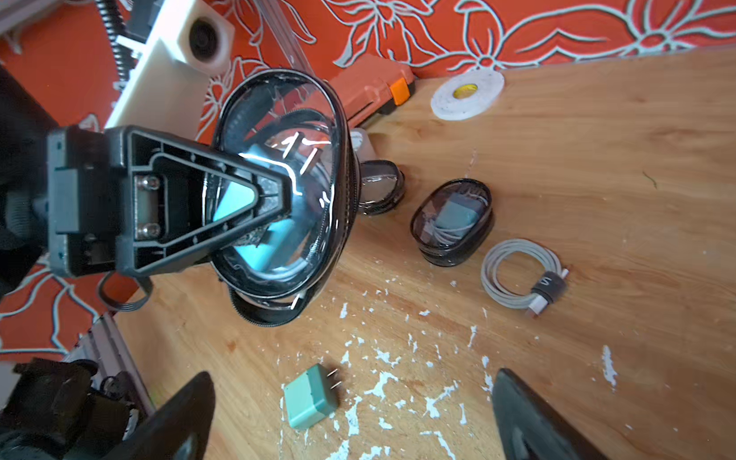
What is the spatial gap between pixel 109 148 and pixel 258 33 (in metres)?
0.77

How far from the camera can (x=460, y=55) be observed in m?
0.60

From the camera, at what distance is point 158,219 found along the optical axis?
0.486ft

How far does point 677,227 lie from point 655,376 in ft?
0.45

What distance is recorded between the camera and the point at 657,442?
219 mm

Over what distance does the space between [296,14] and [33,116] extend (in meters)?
0.72

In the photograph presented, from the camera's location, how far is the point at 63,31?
18.99 inches

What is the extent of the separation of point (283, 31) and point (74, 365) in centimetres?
79.1

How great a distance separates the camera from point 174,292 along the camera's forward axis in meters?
0.55

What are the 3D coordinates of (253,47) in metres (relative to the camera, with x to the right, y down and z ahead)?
(-0.300, -0.445, 0.748)

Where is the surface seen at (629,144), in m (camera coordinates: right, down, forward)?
(0.302, -0.093, 0.357)

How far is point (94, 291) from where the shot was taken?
597 millimetres

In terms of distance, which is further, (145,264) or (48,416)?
(48,416)

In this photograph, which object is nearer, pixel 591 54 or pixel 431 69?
pixel 591 54

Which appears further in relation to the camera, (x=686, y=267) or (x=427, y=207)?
(x=427, y=207)

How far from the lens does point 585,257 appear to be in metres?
0.30

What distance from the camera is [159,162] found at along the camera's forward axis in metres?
0.14
